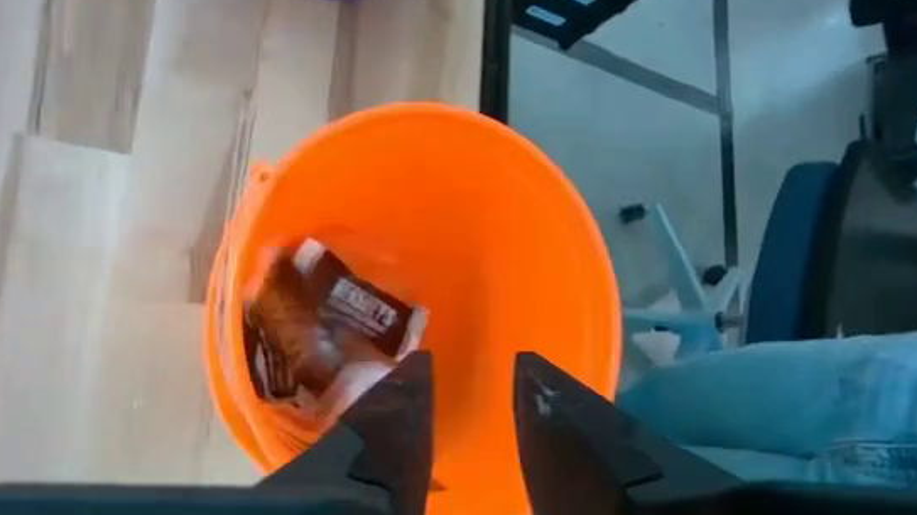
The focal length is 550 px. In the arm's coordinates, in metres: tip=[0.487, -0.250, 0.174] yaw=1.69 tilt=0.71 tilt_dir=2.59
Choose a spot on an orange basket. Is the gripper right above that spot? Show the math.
Orange basket: at (563, 230)
Spot straight below the gripper: (280, 385)
Error right in the image: about 0.084 m
Error up in the image: about 0.059 m
Image right, in the arm's axes = (cos(yaw), sin(yaw)) = (cos(1.69), sin(1.69)) = (-0.119, 0.993)
Image up, in the arm's axes = (-sin(yaw), cos(yaw)) = (-0.993, -0.119)
Move = error right * image right + error up * image up = 0.084 * (-0.119, 0.993) + 0.059 * (-0.993, -0.119) = (-0.069, 0.076) m
New position = tip + move = (0.487, -0.250) + (-0.069, 0.076) = (0.418, -0.174) m
Length of the move = sqrt((-0.069)^2 + 0.076^2) = 0.103 m
Lined up (within 0.02 m)? 0.103 >= 0.02, so no
